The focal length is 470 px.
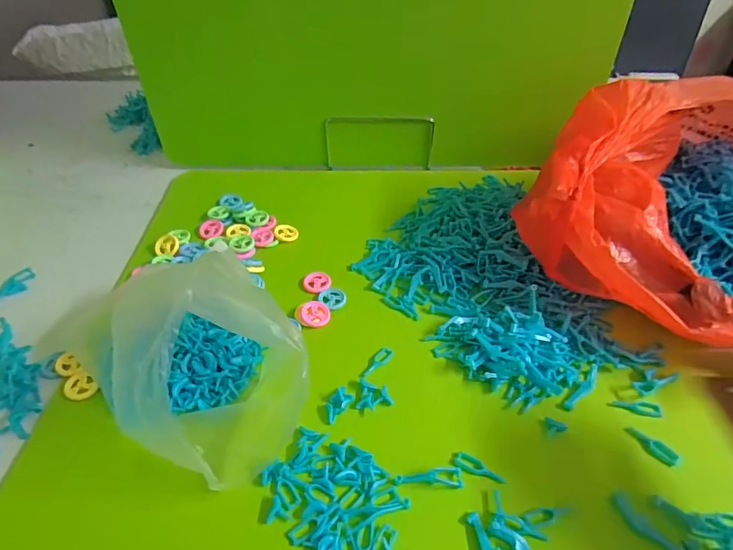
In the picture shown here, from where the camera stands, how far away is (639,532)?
0.33m

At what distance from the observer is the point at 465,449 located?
38.4 centimetres

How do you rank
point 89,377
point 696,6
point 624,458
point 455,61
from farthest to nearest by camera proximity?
point 696,6 > point 455,61 > point 89,377 > point 624,458

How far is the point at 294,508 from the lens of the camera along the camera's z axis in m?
0.34

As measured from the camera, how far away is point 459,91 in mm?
799

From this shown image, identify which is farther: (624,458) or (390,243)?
(390,243)

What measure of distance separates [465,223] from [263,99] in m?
0.37

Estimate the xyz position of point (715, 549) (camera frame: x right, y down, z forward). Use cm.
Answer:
(23.5, 18.5, 32.4)

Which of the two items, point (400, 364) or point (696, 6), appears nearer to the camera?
point (400, 364)

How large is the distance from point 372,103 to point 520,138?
0.26m

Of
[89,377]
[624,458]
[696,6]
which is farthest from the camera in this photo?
[696,6]

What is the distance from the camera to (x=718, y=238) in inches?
19.51

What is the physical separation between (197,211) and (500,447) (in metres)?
0.44

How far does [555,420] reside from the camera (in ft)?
1.30

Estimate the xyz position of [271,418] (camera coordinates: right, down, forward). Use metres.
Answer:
(-0.074, 0.111, 0.368)

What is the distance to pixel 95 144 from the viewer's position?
0.72 m

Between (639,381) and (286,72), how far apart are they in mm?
598

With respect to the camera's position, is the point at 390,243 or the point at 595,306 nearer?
the point at 595,306

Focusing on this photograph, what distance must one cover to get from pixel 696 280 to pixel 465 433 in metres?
0.24

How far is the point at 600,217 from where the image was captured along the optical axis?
0.43m

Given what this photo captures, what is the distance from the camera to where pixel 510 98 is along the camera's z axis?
80.0 centimetres

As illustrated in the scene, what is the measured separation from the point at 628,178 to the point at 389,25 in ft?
1.50

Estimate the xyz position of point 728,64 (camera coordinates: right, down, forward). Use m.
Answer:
(1.033, -0.601, 1.374)
